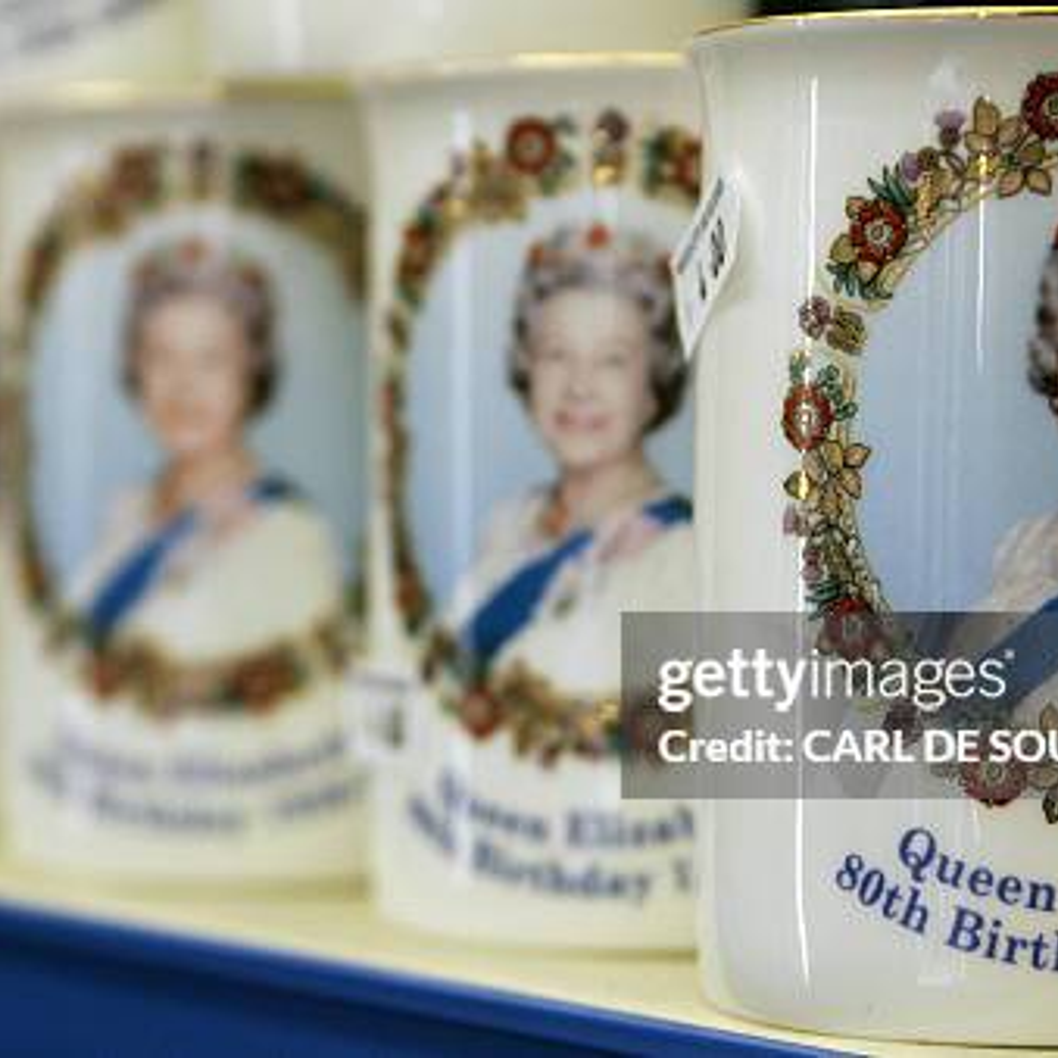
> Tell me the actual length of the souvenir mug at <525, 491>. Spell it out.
Ten centimetres.
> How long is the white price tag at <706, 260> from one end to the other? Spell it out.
Two centimetres.
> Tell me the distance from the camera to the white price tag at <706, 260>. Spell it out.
Forty-nine centimetres.
